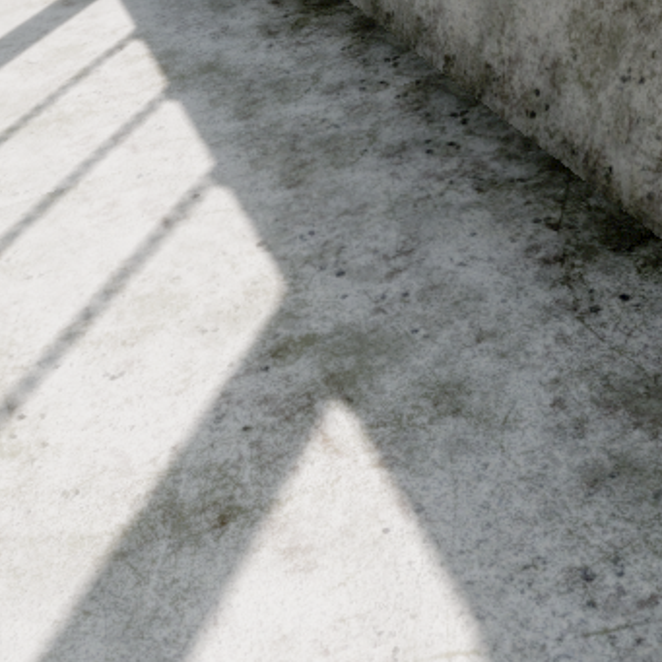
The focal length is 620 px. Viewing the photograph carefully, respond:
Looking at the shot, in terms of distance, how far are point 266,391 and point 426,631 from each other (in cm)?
66

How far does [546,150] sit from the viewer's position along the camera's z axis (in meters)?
2.21

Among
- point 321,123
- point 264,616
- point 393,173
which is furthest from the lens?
point 321,123

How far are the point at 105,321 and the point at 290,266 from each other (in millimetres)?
565

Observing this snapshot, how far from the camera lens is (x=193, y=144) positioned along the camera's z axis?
2.39 meters

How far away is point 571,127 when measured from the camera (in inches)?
81.9

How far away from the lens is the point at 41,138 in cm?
249

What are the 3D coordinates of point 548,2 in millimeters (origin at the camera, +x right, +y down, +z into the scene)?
(603, -932, 2027)

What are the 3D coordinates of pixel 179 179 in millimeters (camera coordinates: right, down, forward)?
(-552, -533, 2226)

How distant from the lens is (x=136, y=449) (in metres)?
1.43

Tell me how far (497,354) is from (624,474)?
1.28 ft

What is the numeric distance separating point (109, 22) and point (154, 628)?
3179mm

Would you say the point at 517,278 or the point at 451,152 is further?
the point at 451,152

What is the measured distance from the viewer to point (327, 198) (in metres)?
2.10

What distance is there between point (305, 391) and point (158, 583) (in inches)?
22.9

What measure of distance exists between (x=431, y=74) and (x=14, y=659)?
2.45 m

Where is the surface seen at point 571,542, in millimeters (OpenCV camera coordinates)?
(460, 420, 1268)

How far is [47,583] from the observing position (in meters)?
1.19

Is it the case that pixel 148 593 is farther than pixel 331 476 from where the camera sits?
No

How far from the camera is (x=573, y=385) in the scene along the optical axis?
1.54m

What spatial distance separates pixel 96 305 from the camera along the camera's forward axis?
1785mm

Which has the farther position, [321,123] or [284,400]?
[321,123]

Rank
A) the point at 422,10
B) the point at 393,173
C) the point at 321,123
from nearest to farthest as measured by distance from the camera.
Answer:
the point at 393,173
the point at 321,123
the point at 422,10
